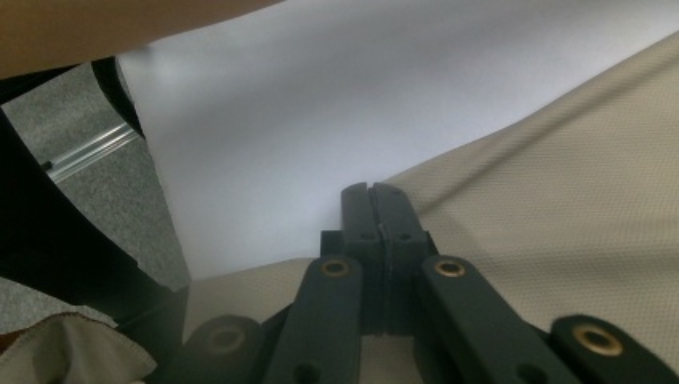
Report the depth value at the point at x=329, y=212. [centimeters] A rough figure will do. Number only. 13
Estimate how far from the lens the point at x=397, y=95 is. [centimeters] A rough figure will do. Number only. 15
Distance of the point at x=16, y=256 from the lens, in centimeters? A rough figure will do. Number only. 23
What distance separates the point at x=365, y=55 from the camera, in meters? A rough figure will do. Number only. 0.15
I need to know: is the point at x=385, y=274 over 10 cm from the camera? No
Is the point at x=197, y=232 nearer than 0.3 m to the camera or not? Yes
